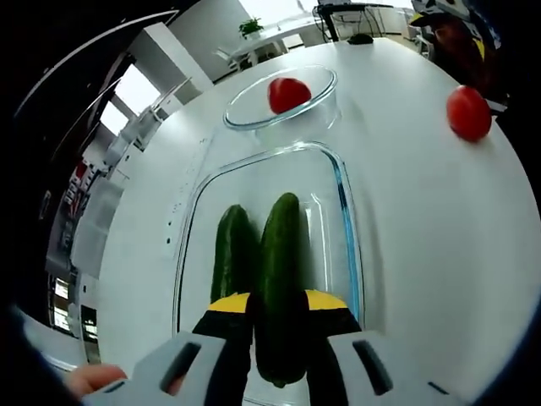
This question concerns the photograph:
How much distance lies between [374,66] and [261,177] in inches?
14.42

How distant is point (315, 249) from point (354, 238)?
3.7 centimetres

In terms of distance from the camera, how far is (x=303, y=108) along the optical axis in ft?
0.531

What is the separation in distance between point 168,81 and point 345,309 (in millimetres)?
4403

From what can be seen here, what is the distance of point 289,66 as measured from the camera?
16.19 inches

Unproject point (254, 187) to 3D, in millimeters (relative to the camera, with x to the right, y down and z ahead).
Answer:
(-29, -23, 227)

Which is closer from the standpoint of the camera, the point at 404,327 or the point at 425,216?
the point at 404,327

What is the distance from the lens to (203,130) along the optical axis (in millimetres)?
403

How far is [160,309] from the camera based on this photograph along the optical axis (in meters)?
0.202

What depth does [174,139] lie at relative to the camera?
0.494 m

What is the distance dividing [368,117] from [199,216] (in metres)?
0.283

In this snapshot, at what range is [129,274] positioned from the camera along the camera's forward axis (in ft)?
0.931

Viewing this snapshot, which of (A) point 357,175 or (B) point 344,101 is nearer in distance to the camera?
(A) point 357,175

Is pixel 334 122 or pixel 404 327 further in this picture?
pixel 334 122

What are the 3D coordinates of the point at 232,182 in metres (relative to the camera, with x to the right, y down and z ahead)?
(-0.062, -0.033, 0.250)

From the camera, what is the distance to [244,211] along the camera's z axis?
0.181 meters

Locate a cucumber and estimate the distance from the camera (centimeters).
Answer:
(281, 288), 10.3 centimeters

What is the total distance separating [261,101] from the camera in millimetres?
267

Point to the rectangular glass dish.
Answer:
(347, 211)
